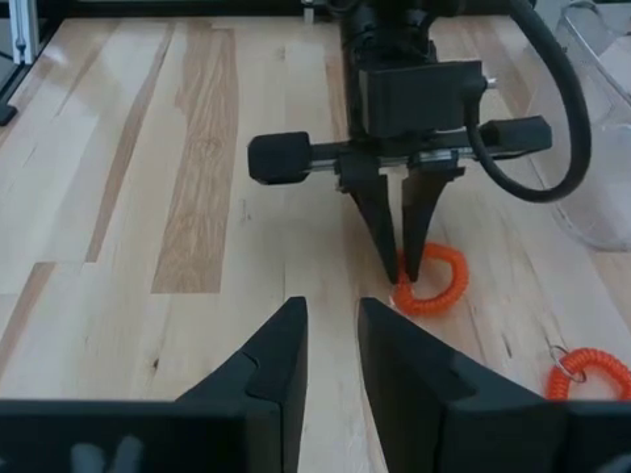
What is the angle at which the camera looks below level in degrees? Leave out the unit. 51
